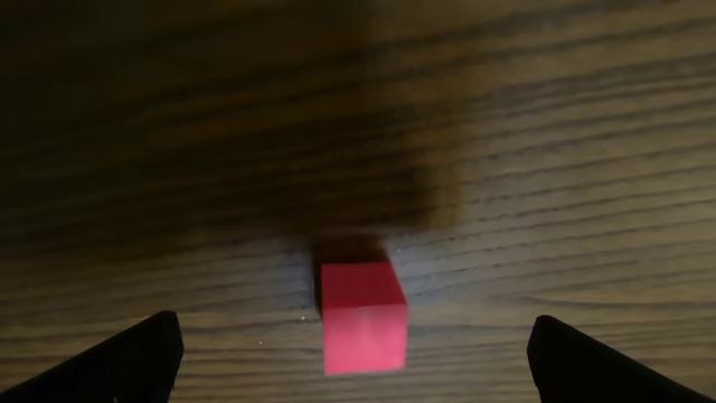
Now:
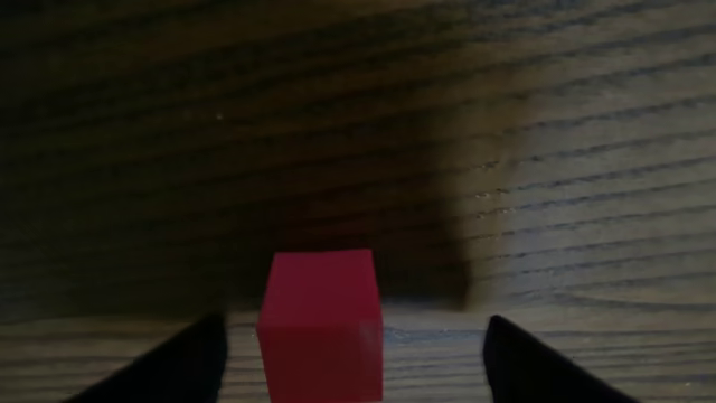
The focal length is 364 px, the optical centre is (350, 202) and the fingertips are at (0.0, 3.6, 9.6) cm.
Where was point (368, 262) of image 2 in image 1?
[391, 270]
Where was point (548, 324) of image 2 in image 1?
[514, 320]
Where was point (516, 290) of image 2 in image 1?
[494, 293]
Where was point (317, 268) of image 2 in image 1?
[354, 274]
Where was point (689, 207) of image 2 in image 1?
[609, 231]
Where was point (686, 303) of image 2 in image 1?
[613, 302]
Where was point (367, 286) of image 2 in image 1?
[394, 284]
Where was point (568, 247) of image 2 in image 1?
[529, 260]
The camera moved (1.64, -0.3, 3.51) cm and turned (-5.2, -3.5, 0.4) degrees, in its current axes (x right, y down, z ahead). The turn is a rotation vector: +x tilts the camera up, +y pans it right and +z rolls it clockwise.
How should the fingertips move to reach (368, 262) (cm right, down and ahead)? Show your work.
Match in image 1: (391, 270)
Lens distortion: small
Corrected for the turn = (391, 270) rotated by (5.2, 3.5, -0.4) degrees = (413, 236)
Shift in x = 413 - 368 = 45 px
Pixels from centre = 413 - 350 = 63 px
Depth = (focal length * move right - pixels from centre * move ahead) / shift = (364 * 1.64 - 63 * 3.51) / 45 = (596.96 - 221.13) / 45 = 375.83 / 45 = 8.4 cm
Right of the camera = (x - centre x) * depth / focal length = (368 - 350) * 8.4 / 364 = 0.4 cm
Down from the camera = (y - centre y) * depth / focal length = (262 - 202) * 8.4 / 364 = 1.4 cm
From the fingertips = (right, down, depth) - fingertips = (0.4, 1.4, 8.4) - (0.0, 3.6, 9.6) = (0.4, -2.2, -1.2) cm
Between the fingers? no
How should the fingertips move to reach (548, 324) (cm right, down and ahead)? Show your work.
Match in image 1: (514, 320)
Lens distortion: small
Corrected for the turn = (514, 320) rotated by (5.2, 3.5, -0.4) degrees = (538, 286)
Shift in y = 286 - 324 = -38 px
Pixels from centre = 286 - 202 = 84 px
Depth = (focal length * move down - pixels from centre * move ahead) / shift = (364 * (-0.3) - 84 * 3.51) / (-38) = (-109.2 - 294.84) / (-38) = -404.04 / (-38) = 10.6 cm
Right of the camera = (x - centre x) * depth / focal length = (548 - 350) * 10.6 / 364 = 5.8 cm
Down from the camera = (y - centre y) * depth / focal length = (324 - 202) * 10.6 / 364 = 3.6 cm
From the fingertips = (right, down, depth) - fingertips = (5.8, 3.6, 10.6) - (0.0, 3.6, 9.6) = (5.8, 0.0, 1.0) cm
Between the fingers? no
